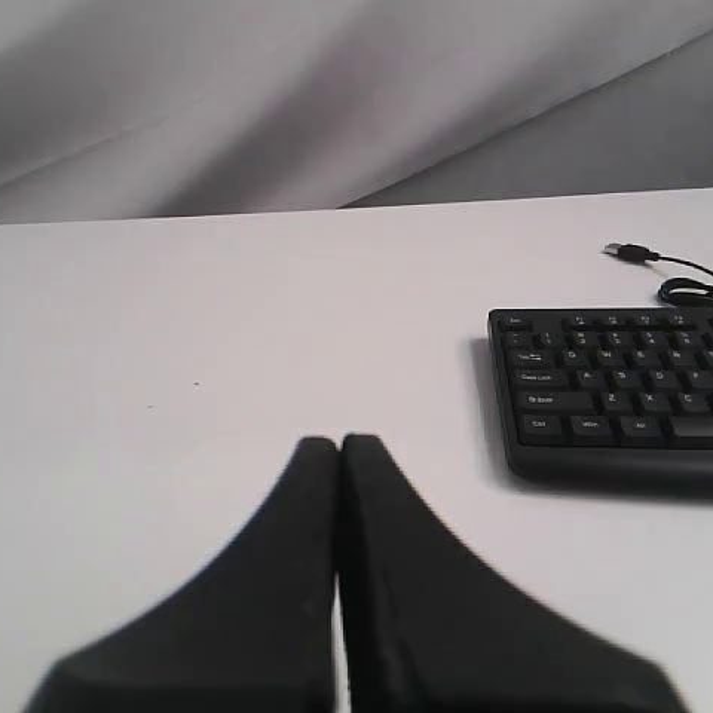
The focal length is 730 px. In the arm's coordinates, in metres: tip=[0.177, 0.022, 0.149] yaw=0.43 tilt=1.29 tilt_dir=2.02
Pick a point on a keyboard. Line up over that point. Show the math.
Keyboard: at (655, 392)
Going straight down, the gripper lands: below the picture
Offset right in the picture ≈ 0.154 m
Offset up in the picture ≈ 0.204 m
Picture right, in the arm's axes = (cos(yaw), sin(yaw)) = (cos(0.43), sin(0.43)) = (0.909, 0.417)
Picture up, in the arm's axes = (-sin(yaw), cos(yaw)) = (-0.417, 0.909)
Move = offset right × picture right + offset up × picture up = 0.154 × (0.909, 0.417) + 0.204 × (-0.417, 0.909) = (0.055, 0.250) m
Target = tip + move = (0.177, 0.022) + (0.055, 0.250) = (0.232, 0.272) m
Distance to move = √(0.055² + 0.250²) = 0.256 m
Already lined up (within 0.02 m)? 0.256 ≥ 0.02, so no
